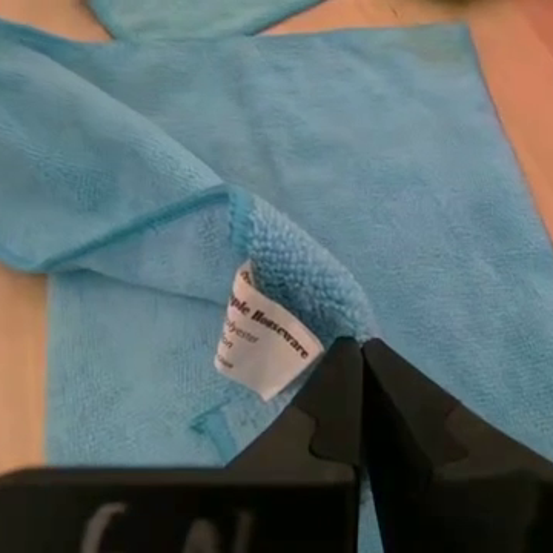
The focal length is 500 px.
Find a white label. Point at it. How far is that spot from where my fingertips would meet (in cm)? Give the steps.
Where the fingertips would meet: pixel (371, 363), depth ≈ 10.9 cm
White label: pixel (264, 338), depth ≈ 12.7 cm
Forward = object depth - fingertip depth = 12.7 - 10.9 = 1.8 cm
Right of the fingertips ≈ -2.5 cm
Down from the fingertips ≈ -0.3 cm
Straight-line distance = √(forward² + right² + down²) = √(1.8² + (-2.5)² + (-0.3)²) = 3.1 cm
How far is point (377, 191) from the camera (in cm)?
23.4
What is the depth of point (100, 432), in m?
0.182
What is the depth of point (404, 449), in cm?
6.9
